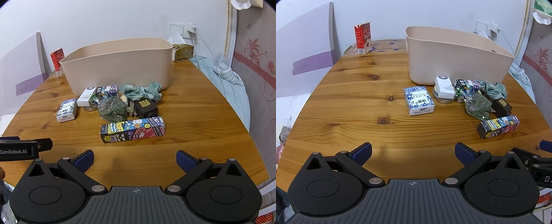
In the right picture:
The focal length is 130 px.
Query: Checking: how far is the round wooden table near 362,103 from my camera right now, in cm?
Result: 26.5 cm
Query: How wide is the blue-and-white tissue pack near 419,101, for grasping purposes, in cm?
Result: 4.9 cm
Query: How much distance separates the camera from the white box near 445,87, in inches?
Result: 9.8 in
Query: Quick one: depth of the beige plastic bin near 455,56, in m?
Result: 0.235 m
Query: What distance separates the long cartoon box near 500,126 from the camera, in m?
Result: 0.204 m
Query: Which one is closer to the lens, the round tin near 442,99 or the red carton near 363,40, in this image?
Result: the round tin
